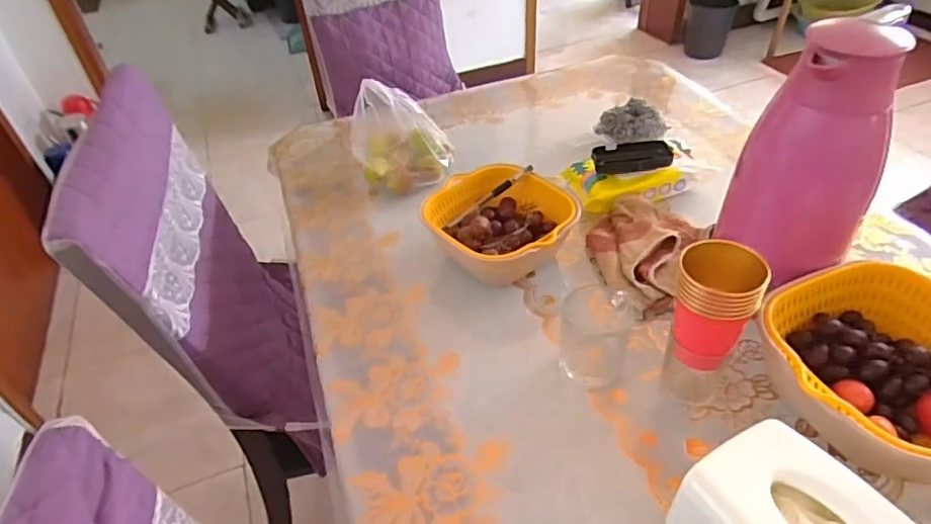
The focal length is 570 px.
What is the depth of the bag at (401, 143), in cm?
88.4
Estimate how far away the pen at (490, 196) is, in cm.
77.2
